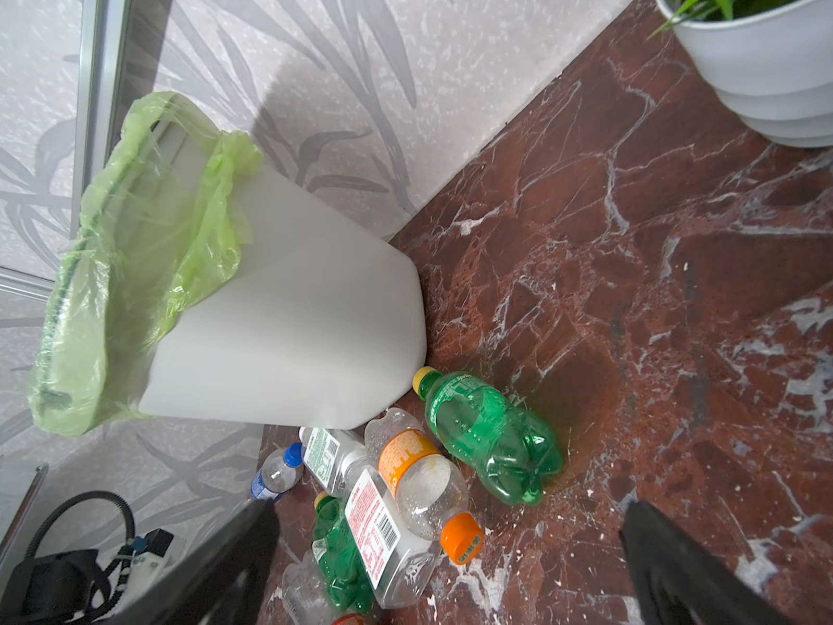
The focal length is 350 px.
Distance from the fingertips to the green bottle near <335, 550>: 35.9 cm.
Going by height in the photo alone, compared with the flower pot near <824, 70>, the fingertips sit lower.
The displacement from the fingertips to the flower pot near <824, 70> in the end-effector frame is 16.6 cm right, 10.7 cm up and 11.7 cm forward.
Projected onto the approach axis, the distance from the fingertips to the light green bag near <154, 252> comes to 16.7 cm.
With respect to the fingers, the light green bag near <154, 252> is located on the left.
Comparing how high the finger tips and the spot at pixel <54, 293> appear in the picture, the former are lower.
